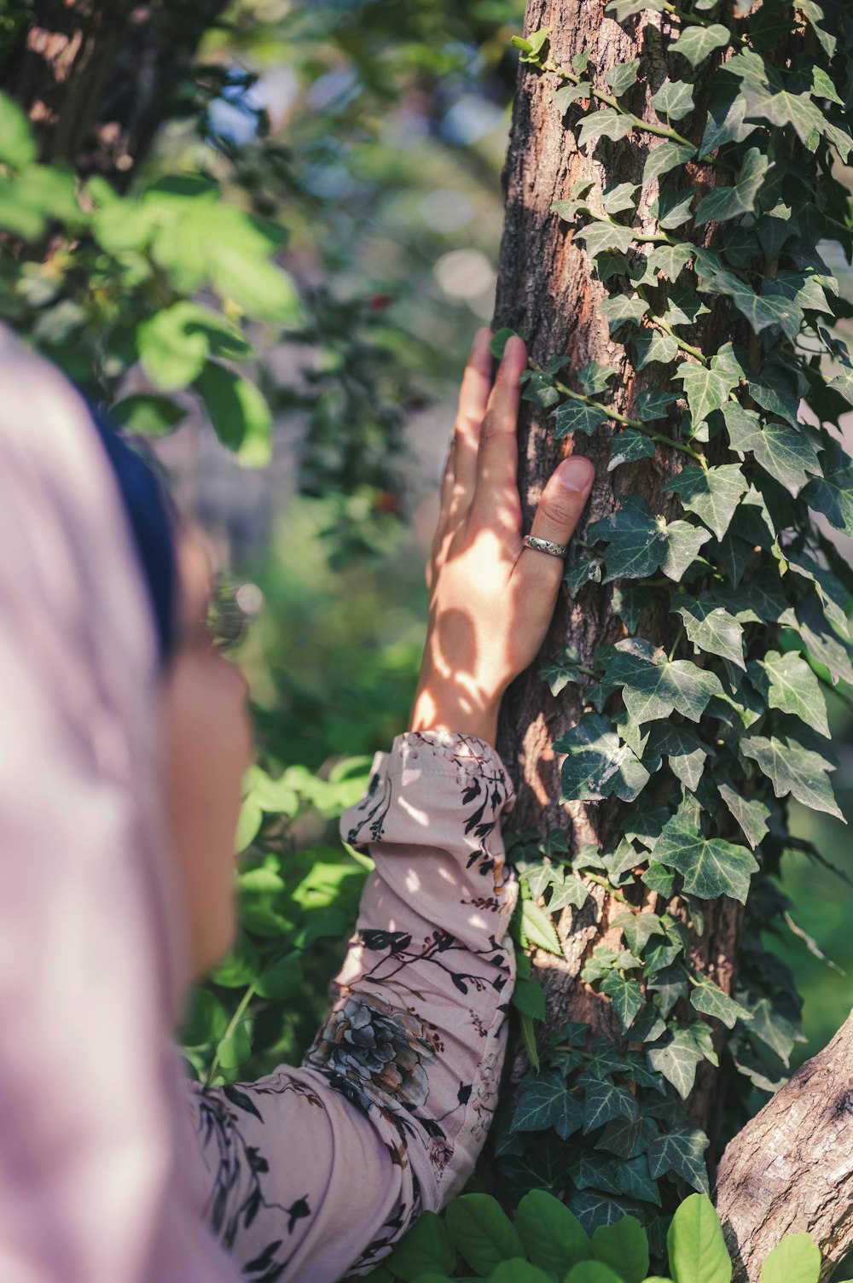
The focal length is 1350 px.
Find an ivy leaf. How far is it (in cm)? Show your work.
Position in the image: (658, 681)
Endpoints: (610, 663), (707, 702)
Span in pixels = sqrt((707 - 610)^2 + (702 - 663)^2) = 105 px
Actual span: about 4.5 cm
Depth = focal length * actual span / span in pixels = 1350 * 4.5 / 105 = 57.9 cm
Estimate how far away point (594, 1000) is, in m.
0.618
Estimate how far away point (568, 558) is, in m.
0.603
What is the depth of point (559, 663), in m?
0.612
